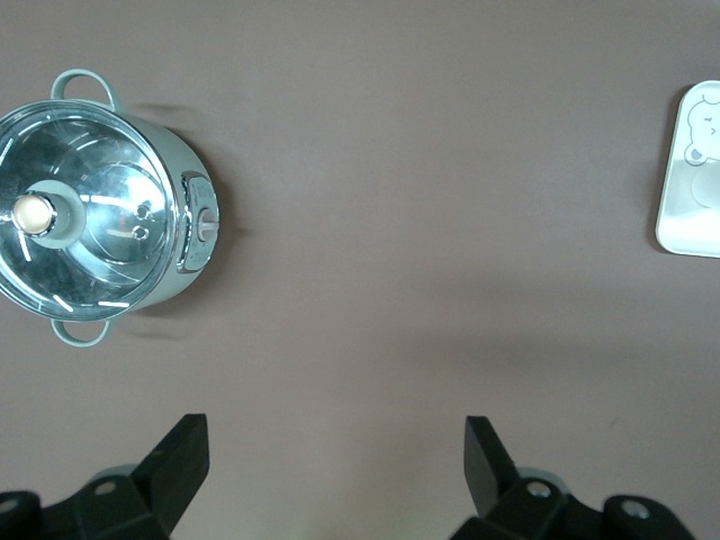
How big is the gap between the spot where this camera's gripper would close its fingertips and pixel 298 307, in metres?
0.460

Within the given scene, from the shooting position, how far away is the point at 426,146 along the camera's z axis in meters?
0.581

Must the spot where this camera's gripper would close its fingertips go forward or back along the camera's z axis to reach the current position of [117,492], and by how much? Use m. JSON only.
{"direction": "back", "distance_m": 0.050}

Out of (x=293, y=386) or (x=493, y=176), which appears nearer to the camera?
(x=493, y=176)

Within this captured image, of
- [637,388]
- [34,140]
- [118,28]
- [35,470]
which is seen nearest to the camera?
[34,140]

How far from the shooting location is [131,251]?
55.2 cm

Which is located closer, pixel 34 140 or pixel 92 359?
pixel 34 140

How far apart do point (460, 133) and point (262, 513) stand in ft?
2.058

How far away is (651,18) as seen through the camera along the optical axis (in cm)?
55.1

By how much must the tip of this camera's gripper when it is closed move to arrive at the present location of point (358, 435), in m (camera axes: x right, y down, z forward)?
(0.003, 0.174, 0.475)

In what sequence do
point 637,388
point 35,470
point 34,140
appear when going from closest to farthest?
point 34,140, point 637,388, point 35,470

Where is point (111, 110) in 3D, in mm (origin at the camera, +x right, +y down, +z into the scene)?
(-274, -178, 470)

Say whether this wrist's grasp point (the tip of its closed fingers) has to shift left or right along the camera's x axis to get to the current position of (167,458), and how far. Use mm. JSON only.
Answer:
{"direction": "left", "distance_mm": 45}

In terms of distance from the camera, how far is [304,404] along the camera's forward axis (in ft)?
2.087

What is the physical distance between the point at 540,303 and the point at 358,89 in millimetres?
381

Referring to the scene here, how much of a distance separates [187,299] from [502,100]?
0.511m

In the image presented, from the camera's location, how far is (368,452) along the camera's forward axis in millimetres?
643

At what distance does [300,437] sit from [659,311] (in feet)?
1.770

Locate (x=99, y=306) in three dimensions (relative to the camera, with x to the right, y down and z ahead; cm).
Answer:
(-30.5, 3.7, 49.9)

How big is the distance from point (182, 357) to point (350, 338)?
24.7cm

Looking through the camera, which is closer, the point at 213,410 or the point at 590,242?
the point at 590,242

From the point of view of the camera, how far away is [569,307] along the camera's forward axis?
1.979 feet

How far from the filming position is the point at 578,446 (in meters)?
0.630

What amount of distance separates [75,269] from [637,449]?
0.801 metres

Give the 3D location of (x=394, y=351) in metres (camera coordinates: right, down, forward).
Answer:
(0.044, 0.109, 0.620)

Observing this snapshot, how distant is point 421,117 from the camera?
0.576 m

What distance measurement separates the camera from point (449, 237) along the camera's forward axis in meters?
0.596
